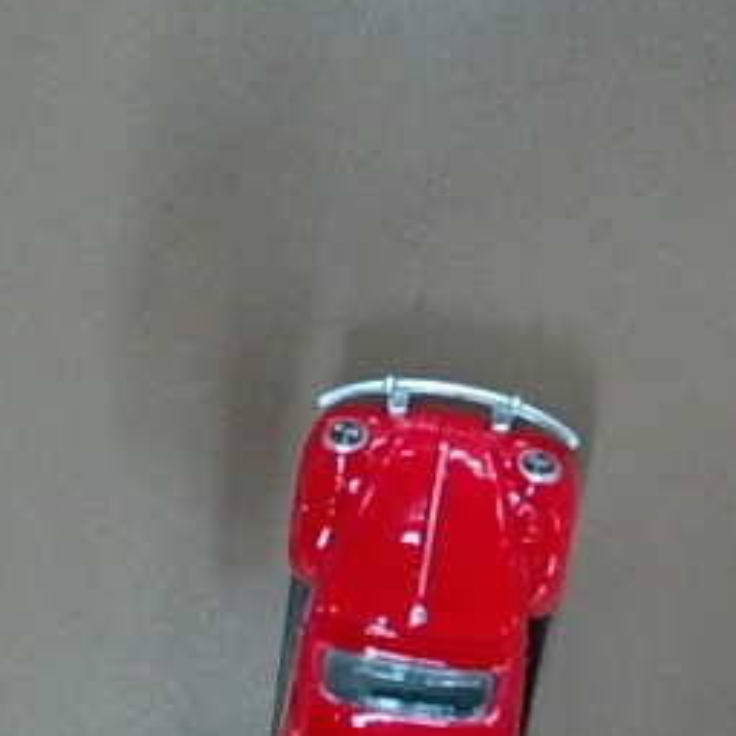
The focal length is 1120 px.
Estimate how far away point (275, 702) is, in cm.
20.2
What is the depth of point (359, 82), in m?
0.18
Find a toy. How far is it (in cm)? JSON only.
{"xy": [434, 512], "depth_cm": 17.4}
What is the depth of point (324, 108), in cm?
18.4
